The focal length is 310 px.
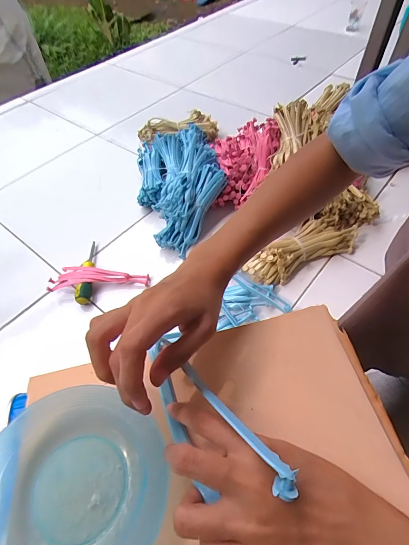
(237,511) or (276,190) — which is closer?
(237,511)

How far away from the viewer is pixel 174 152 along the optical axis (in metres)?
0.754

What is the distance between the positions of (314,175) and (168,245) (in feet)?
1.266

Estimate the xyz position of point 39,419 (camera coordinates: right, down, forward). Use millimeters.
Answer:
(-126, 112, 239)

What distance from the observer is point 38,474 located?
226 millimetres

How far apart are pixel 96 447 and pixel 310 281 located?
0.484m

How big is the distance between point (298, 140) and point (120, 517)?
0.630 m

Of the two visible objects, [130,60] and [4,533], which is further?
[130,60]

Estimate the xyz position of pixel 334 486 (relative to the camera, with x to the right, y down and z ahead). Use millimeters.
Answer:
(79, 130, 191)

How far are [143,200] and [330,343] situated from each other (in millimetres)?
550

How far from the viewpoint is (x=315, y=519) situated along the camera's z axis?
0.178m

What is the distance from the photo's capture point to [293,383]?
0.871 feet

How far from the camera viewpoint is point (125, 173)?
100.8 centimetres

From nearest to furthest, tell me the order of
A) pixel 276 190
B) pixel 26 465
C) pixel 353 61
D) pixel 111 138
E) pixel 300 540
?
pixel 300 540
pixel 26 465
pixel 276 190
pixel 111 138
pixel 353 61

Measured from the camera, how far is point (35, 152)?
3.683 ft

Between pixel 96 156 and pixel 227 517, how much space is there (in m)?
0.954

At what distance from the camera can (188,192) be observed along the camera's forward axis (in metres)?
0.657

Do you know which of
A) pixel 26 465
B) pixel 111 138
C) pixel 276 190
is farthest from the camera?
pixel 111 138

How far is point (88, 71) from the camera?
1215mm

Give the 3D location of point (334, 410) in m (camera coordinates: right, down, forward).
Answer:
(0.104, 0.110, 0.250)

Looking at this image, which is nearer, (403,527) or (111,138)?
(403,527)

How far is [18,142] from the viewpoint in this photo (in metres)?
1.079

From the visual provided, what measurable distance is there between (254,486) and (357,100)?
0.299 metres
